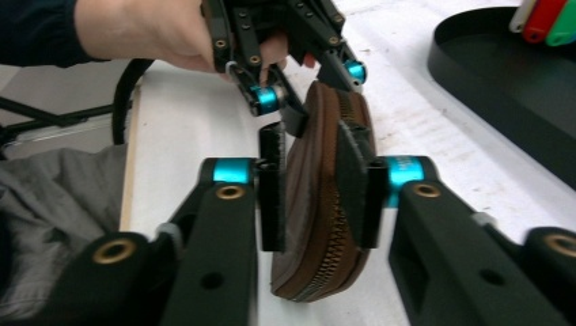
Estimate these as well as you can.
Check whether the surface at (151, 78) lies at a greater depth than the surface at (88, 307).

yes

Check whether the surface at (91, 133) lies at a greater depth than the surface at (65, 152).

yes

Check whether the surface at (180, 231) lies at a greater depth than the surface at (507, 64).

no

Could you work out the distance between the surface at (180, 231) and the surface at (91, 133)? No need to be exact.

1571 millimeters

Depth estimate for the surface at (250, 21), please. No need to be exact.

185 millimeters

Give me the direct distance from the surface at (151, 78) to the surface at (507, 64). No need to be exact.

385 millimeters

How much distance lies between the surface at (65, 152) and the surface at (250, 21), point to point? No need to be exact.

319 millimeters

